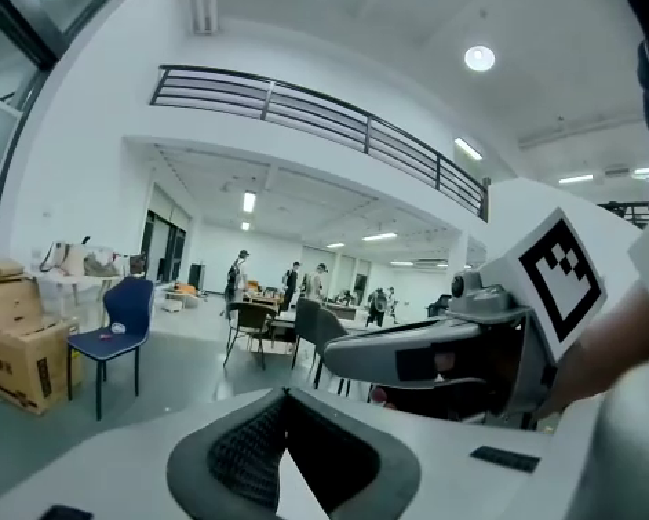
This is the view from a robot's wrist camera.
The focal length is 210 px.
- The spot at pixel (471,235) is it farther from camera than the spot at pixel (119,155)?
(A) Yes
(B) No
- A
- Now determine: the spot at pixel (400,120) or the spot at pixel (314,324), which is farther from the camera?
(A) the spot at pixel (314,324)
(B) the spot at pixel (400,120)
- B
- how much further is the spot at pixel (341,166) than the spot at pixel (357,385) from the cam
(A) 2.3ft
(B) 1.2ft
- A
